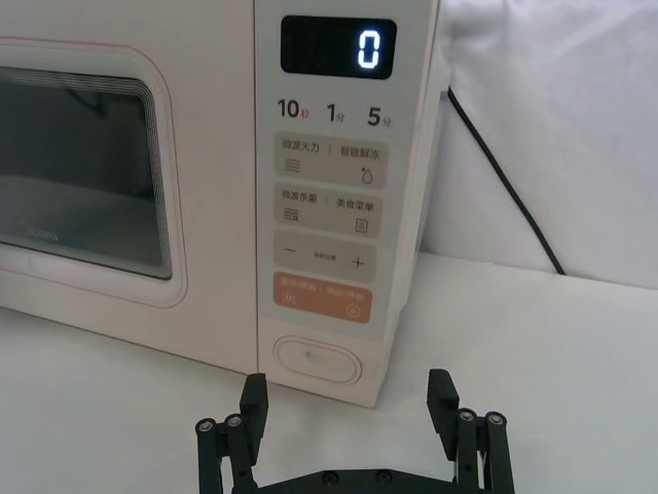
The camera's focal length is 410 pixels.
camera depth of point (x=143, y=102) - 219 mm
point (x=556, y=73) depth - 391 mm
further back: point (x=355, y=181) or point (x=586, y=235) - Point (x=586, y=235)
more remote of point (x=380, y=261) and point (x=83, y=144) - Point (x=83, y=144)
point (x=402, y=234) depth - 206 mm
